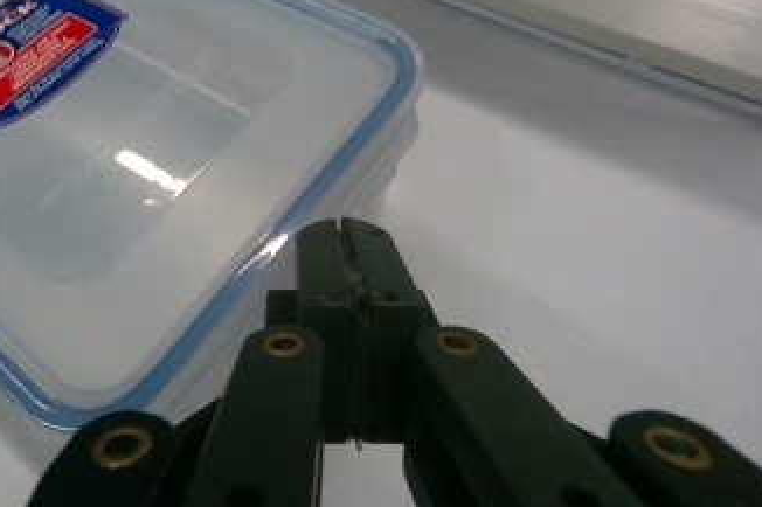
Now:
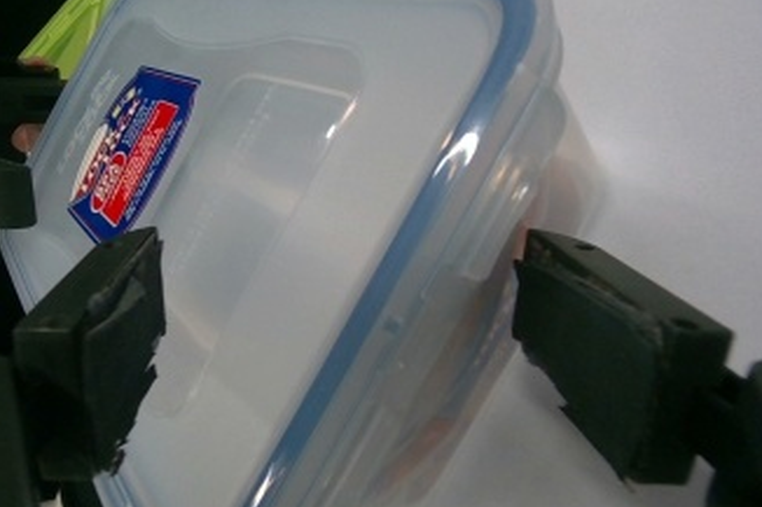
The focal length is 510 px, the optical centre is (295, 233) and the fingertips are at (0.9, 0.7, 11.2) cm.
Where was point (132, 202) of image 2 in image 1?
[26, 94]
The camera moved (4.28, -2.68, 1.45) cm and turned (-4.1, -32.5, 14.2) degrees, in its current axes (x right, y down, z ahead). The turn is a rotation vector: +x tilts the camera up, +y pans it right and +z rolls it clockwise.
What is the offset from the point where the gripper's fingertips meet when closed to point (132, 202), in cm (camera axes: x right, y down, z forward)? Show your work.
Same point in image 1: (26, 94)
Lens distortion: small
Without the rotation = (26, 94) rotated by (4.1, 32.5, -14.2) degrees = (306, 103)
Disparity in x = 306 - 132 = 174 px
Pixels from centre = 306 - 295 = 11 px
Depth = (focal length * move right - pixels from centre * move ahead) / disparity = (510 * 4.28 - 11 * 1.45) / 174 = (2182.8 - 15.95) / 174 = 2166.85 / 174 = 12.5 cm
Right of the camera = (x - centre x) * depth / focal length = (132 - 295) * 12.5 / 510 = -4.0 cm
Down from the camera = (y - centre y) * depth / focal length = (202 - 233) * 12.5 / 510 = -0.8 cm
From the fingertips = (right, down, depth) - fingertips = (-4.0, -0.8, 12.5) - (0.9, 0.7, 11.2) = (-4.9, -1.5, 1.3) cm
Would closing now pinch that exact spot? no
